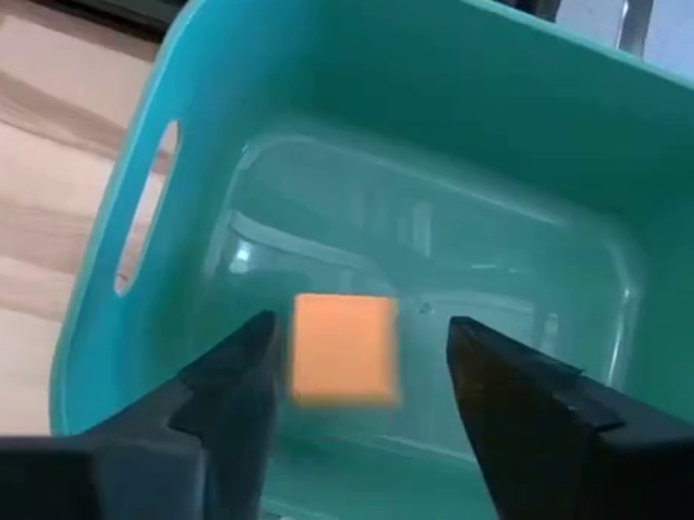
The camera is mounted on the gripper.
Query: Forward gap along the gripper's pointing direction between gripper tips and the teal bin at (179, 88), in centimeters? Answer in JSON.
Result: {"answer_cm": 3.2}
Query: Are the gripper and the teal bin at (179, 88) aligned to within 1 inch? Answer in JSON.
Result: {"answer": false}
